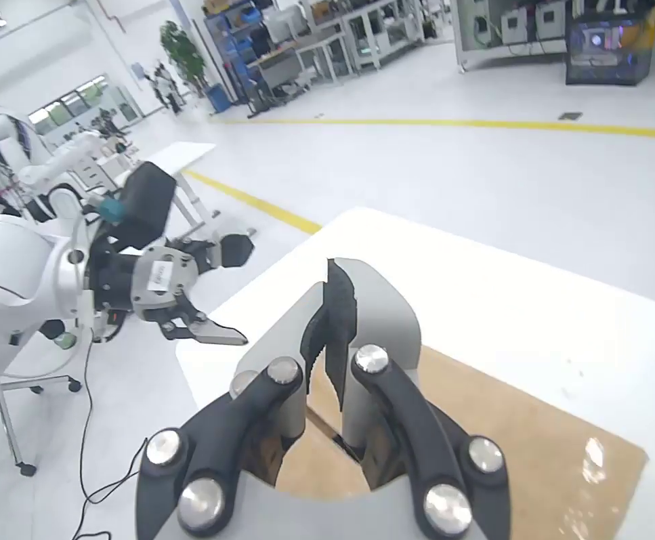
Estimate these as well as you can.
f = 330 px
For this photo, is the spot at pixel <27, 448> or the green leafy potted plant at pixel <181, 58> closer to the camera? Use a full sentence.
Measured from the camera, the closer of the spot at pixel <27, 448> and the green leafy potted plant at pixel <181, 58> is the spot at pixel <27, 448>.
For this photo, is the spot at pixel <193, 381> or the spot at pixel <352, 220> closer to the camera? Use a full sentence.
Measured from the camera, the closer of the spot at pixel <193, 381> and the spot at pixel <352, 220> is the spot at pixel <193, 381>.
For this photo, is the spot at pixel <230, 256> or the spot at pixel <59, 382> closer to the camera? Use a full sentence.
Measured from the camera, the closer of the spot at pixel <230, 256> and the spot at pixel <59, 382> is the spot at pixel <230, 256>.
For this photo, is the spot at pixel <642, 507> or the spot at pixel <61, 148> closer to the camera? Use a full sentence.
Measured from the camera, the closer of the spot at pixel <642, 507> and the spot at pixel <61, 148> is the spot at pixel <642, 507>.
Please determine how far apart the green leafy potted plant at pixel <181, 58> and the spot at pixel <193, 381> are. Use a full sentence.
In the real scene, the green leafy potted plant at pixel <181, 58> and the spot at pixel <193, 381> are separated by 6648 mm, point to point.
